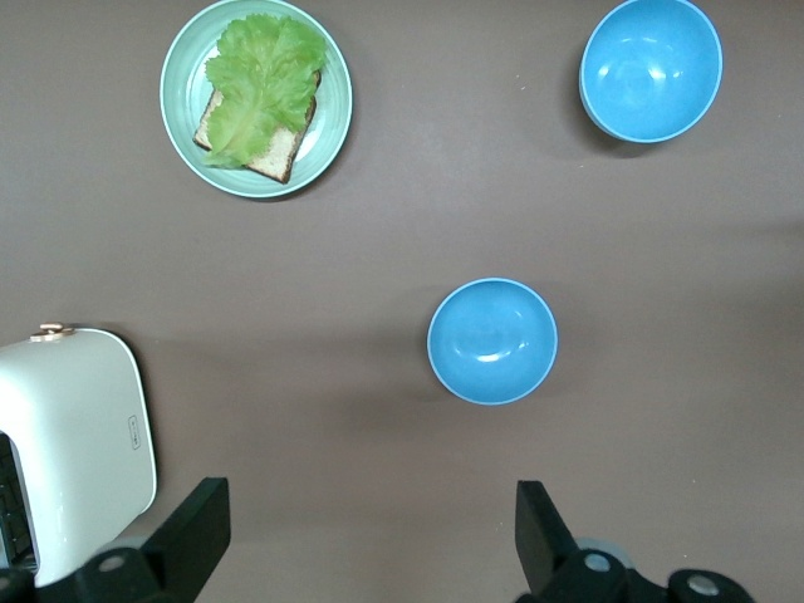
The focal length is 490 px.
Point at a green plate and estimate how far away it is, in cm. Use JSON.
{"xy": [185, 88], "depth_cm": 50.7}
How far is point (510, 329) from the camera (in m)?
0.538
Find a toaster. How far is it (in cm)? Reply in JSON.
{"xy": [77, 446], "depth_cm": 44.2}
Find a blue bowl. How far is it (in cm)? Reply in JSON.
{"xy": [651, 63], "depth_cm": 49.9}
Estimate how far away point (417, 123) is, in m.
0.520
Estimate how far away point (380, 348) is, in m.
0.558
